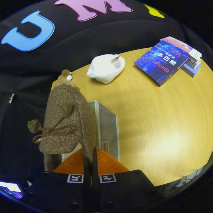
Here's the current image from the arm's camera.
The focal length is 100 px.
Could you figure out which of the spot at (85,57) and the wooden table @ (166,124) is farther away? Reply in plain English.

In this photo, of the spot at (85,57) and the wooden table @ (166,124), the more distant one is the spot at (85,57).

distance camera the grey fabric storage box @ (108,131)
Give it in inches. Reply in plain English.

Along the camera's viewing axis, the grey fabric storage box @ (108,131) is 10.4 inches out.

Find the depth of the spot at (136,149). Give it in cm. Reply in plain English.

The spot at (136,149) is at a depth of 31.2 centimetres.

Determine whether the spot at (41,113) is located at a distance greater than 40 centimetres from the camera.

yes

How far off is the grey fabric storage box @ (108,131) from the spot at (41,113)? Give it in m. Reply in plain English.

distance from the spot at (41,113) to the grey fabric storage box @ (108,131) is roughly 0.878 metres

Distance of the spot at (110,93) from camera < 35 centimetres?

no

